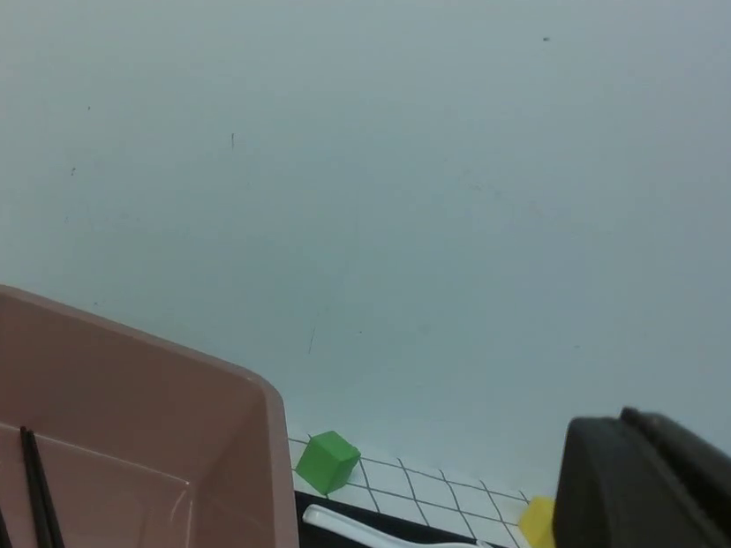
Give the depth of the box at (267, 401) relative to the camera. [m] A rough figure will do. It's about 0.56 m away.
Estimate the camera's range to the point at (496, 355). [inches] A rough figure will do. I'd estimate 29 in.
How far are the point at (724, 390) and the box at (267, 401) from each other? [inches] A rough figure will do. Just about 20 in.
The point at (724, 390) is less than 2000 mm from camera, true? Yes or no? Yes
